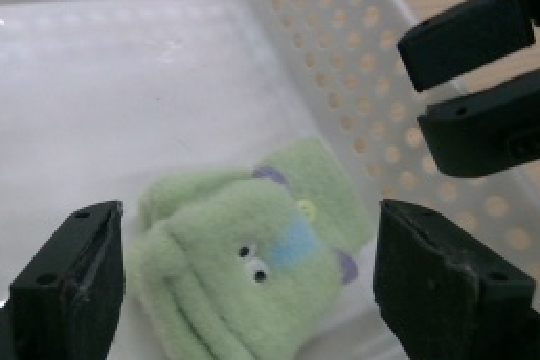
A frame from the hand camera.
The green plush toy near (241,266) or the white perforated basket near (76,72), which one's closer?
I'd say the green plush toy.
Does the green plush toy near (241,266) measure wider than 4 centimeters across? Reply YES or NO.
YES.
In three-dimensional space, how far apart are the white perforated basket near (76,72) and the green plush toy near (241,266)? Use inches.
roughly 5.7 inches
